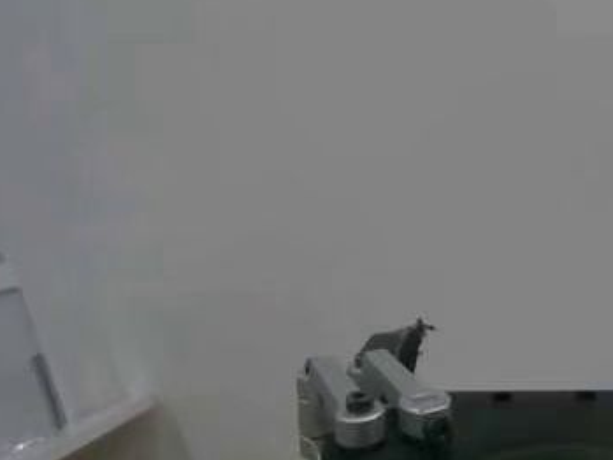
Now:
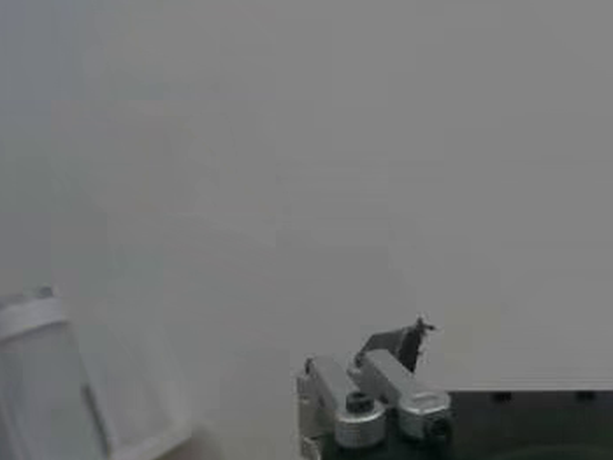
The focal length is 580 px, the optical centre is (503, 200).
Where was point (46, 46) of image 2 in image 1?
[0, 0]
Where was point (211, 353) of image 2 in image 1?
[172, 325]
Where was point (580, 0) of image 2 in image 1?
out of view
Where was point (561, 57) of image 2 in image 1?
[538, 33]
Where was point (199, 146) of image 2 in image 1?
[163, 112]
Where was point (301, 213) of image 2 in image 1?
[267, 184]
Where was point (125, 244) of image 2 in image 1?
[84, 211]
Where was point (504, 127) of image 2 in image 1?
[479, 103]
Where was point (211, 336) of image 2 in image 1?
[172, 307]
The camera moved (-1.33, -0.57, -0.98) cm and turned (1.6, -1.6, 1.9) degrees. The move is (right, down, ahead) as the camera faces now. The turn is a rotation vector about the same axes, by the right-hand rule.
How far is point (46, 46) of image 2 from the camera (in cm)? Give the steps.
Match in image 1: (0, 0)
Lens distortion: too large to triangulate
Depth ≈ 63.1 cm
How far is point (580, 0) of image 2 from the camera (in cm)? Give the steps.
Match in image 1: out of view, so can't triangulate
Depth ≈ 61.2 cm
